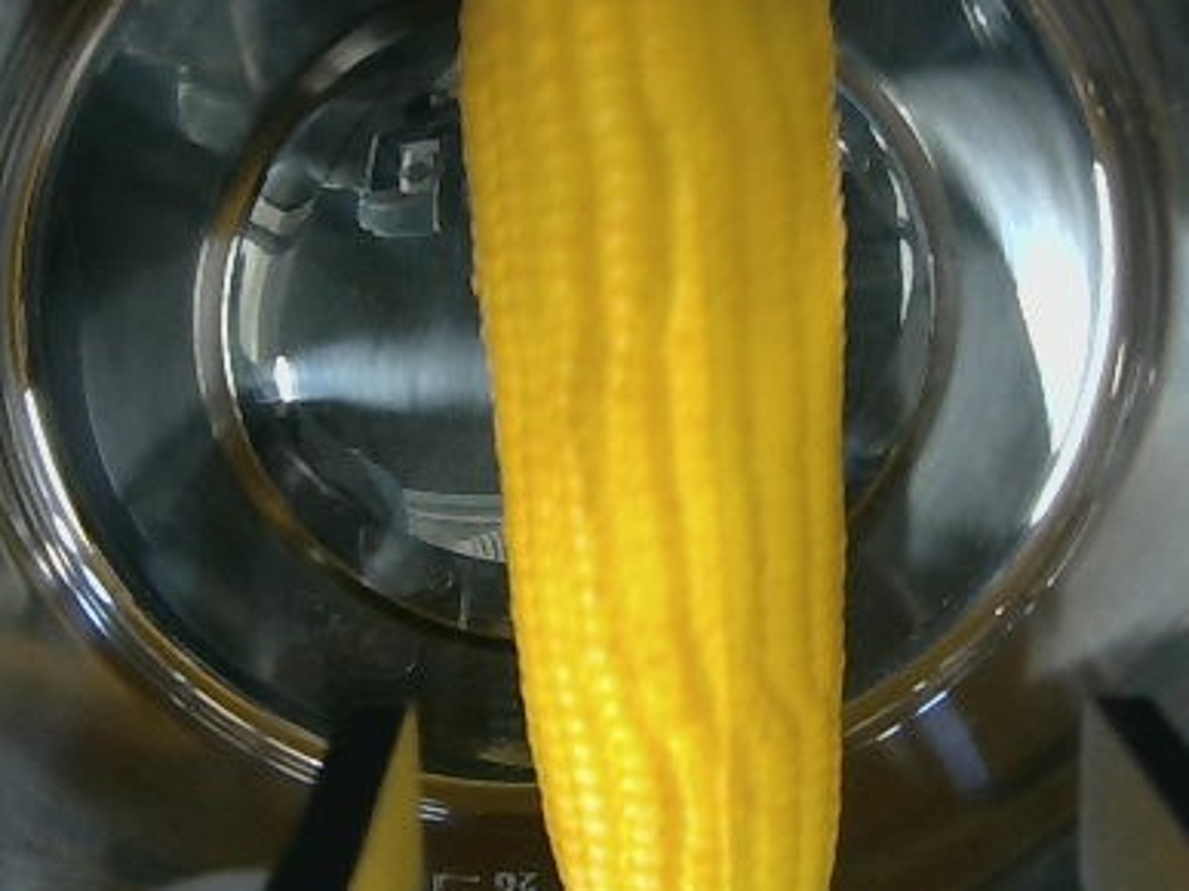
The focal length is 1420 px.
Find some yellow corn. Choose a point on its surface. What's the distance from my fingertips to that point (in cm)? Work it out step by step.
Where the fingertips would meet: at (741, 761), depth ≈ 16.0 cm
Yellow corn: at (646, 47), depth ≈ 17.5 cm
Forward = object depth − fingertip depth = 17.5 − 16.0 = 1.5 cm
Right of the fingertips ≈ -1.1 cm
Down from the fingertips ≈ -8.3 cm
Straight-line distance = √(forward² + right² + down²) = √(1.5² + (-1.1)² + (-8.3)²) = 8.5 cm
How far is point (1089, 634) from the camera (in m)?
0.249
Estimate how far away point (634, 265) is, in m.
0.180
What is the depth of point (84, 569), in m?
0.238
